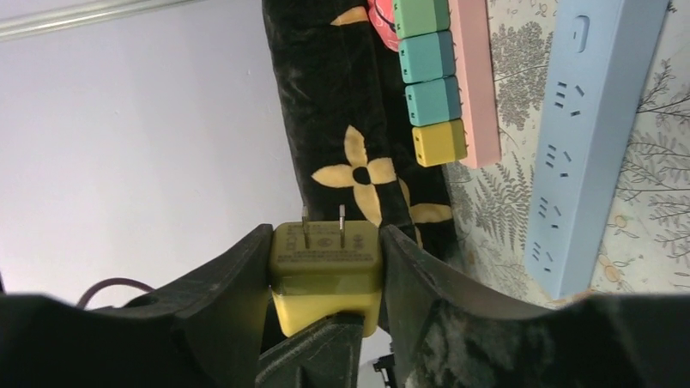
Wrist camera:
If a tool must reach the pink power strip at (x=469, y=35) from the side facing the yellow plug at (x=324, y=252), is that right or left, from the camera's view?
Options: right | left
left
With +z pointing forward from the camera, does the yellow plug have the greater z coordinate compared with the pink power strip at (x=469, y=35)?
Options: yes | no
no
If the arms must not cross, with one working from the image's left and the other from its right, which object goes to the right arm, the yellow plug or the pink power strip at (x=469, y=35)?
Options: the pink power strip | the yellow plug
the pink power strip
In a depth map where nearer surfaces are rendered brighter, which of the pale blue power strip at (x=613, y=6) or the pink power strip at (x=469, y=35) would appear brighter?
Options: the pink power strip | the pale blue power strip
the pale blue power strip
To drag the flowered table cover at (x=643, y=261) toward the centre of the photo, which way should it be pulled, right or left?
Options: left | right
left
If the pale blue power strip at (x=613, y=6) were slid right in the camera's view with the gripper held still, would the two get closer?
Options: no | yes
no
